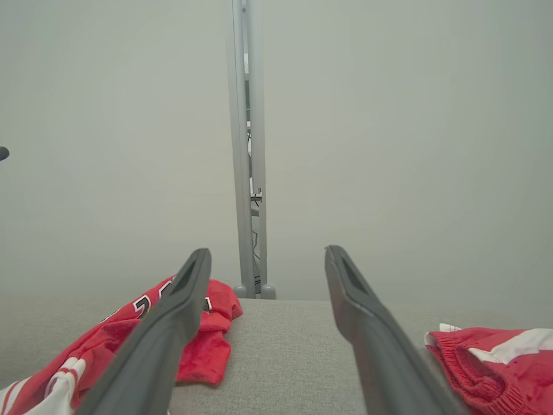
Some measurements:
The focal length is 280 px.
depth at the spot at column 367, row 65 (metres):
0.614
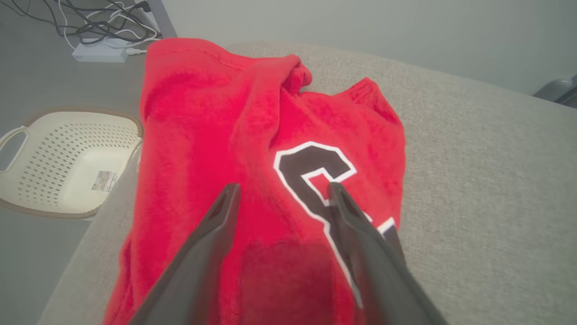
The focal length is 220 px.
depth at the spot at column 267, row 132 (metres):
0.133
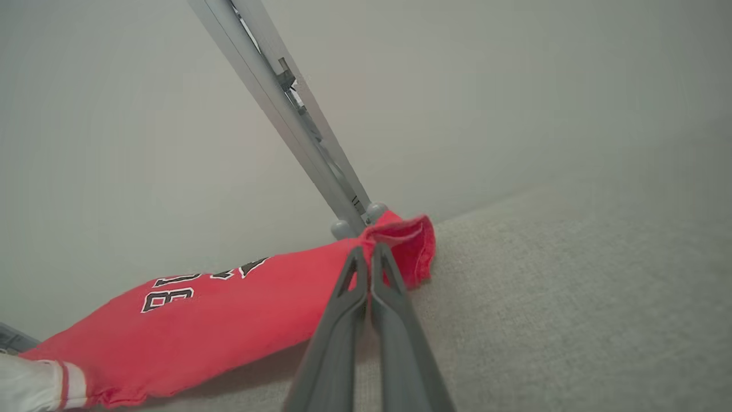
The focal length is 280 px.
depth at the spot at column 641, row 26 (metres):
0.314
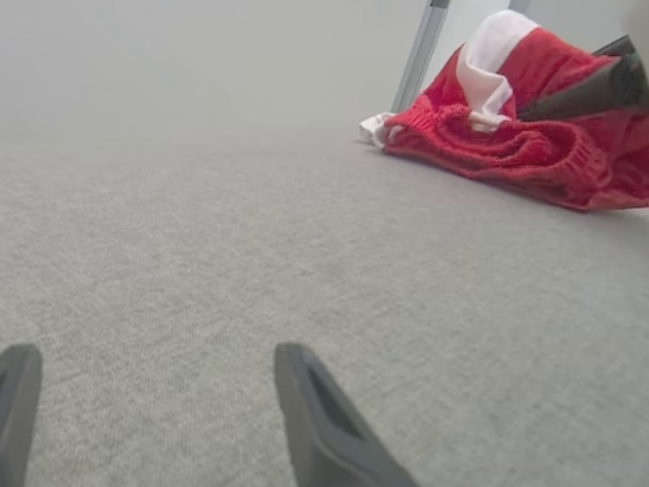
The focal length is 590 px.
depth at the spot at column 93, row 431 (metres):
0.105
